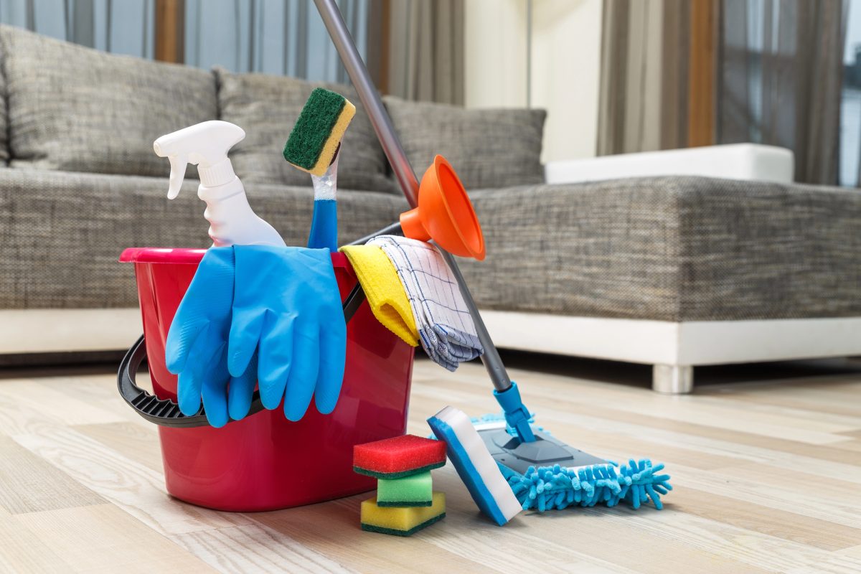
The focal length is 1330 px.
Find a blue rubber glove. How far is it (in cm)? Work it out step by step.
Location: (207, 344)
Edge pixels: (206, 252), (214, 426)
Size in the image = √((214 - 206)² + (426 - 252)²) = 174 px
True size ≈ 18.4 cm
Depth = focal length · true size / size in the image = 1330 · 18.4 / 174 = 140.6 cm
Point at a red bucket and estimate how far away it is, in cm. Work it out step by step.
Location: (267, 436)
Edge pixels: (148, 351), (401, 434)
Size in the image = √((401 - 148)² + (434 - 351)²) = 266 px
True size ≈ 30.9 cm
Depth = focal length · true size / size in the image = 1330 · 30.9 / 266 = 154.5 cm
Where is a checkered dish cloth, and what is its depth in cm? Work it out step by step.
Location: (433, 300)
Edge pixels: (393, 235), (464, 359)
Size in the image = √((464 - 393)² + (359 - 235)²) = 143 px
True size ≈ 16.4 cm
Depth = focal length · true size / size in the image = 1330 · 16.4 / 143 = 152.5 cm
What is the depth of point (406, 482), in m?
1.445
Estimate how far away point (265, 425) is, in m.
1.502
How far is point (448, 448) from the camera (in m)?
1.495
